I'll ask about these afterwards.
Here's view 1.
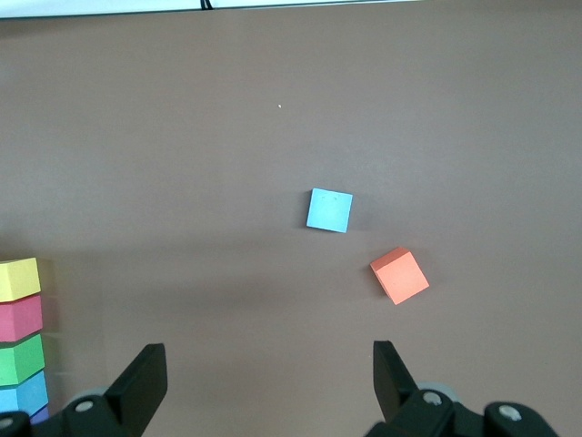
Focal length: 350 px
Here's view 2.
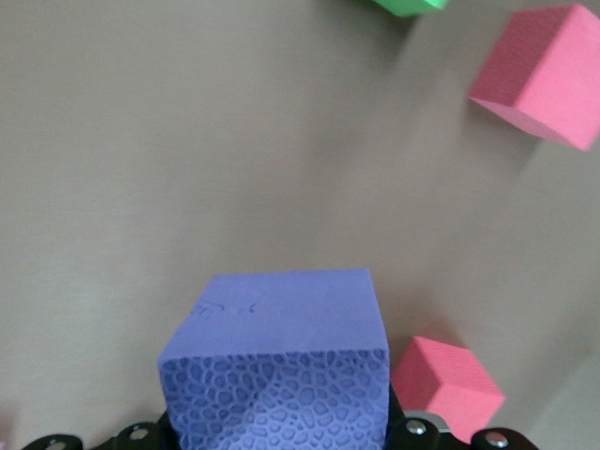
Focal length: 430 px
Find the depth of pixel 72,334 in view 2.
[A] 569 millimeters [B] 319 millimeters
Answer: B
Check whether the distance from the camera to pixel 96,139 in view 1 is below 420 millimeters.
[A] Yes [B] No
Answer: B
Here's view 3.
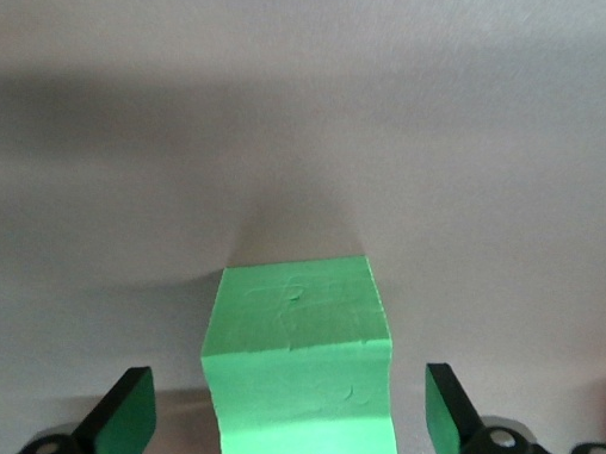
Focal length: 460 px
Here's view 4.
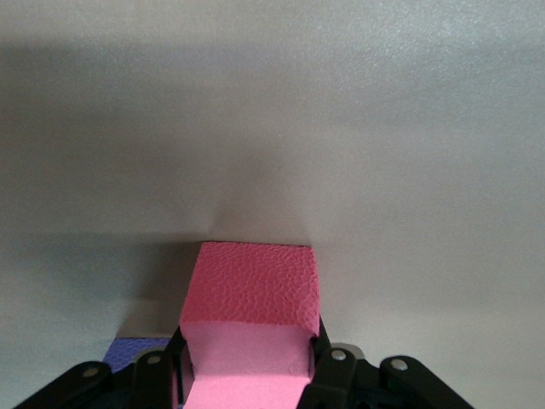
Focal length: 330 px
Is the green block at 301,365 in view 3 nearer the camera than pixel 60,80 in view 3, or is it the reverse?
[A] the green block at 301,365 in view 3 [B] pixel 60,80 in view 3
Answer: A
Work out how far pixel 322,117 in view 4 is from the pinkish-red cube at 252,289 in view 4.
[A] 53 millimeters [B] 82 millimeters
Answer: B
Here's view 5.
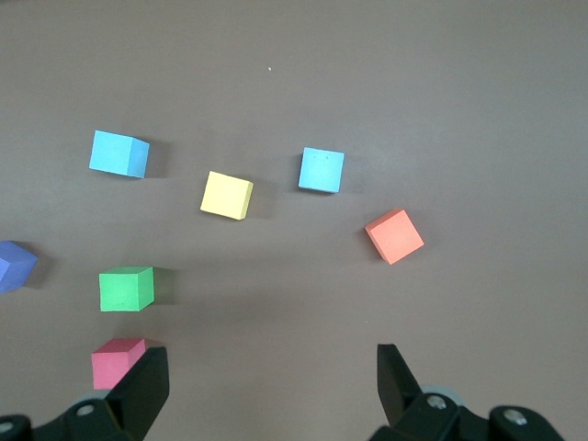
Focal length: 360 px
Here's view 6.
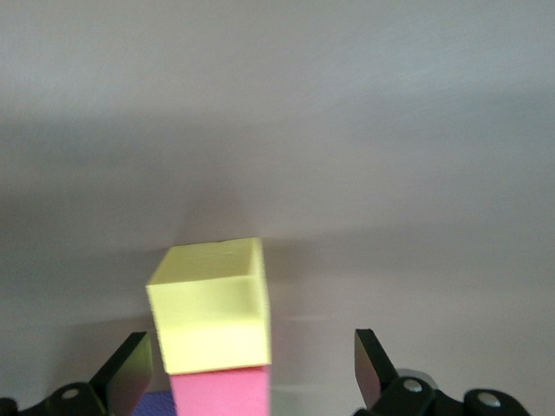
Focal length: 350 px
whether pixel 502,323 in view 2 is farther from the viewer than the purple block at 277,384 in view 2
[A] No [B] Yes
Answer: B
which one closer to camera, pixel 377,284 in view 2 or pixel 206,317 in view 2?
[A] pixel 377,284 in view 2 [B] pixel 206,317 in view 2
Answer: B
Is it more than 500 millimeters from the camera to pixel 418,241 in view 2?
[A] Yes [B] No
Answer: B
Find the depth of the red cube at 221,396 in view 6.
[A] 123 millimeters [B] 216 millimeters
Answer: B
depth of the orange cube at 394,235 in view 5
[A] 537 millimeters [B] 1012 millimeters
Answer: A
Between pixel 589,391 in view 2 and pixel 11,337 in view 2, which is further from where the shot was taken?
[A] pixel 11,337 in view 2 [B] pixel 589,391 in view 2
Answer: B
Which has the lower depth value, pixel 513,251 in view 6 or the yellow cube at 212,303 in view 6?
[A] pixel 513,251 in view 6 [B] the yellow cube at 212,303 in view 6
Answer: B
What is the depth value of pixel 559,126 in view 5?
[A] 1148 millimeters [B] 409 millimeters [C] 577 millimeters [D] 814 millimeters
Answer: C
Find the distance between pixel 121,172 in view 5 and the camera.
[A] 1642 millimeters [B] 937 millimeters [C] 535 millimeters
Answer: C
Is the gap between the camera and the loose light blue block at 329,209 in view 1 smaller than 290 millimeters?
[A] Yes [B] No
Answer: B
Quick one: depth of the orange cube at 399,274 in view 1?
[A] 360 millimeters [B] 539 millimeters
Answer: B
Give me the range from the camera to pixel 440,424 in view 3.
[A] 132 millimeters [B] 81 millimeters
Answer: A
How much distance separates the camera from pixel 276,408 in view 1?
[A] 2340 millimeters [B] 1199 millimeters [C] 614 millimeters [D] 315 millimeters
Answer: C
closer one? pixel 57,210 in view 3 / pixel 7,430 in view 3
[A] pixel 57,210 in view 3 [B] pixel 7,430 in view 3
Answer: A
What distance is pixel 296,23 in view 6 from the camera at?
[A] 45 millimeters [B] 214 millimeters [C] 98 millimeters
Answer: B
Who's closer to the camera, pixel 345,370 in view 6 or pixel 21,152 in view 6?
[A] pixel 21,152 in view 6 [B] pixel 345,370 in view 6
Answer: A
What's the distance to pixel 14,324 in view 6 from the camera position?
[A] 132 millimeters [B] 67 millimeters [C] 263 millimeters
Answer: C
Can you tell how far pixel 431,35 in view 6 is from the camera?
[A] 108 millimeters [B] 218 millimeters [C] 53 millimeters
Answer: B
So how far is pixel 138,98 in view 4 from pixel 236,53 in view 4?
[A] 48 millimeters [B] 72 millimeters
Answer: A
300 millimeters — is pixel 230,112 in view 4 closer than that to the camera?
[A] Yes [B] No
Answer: A
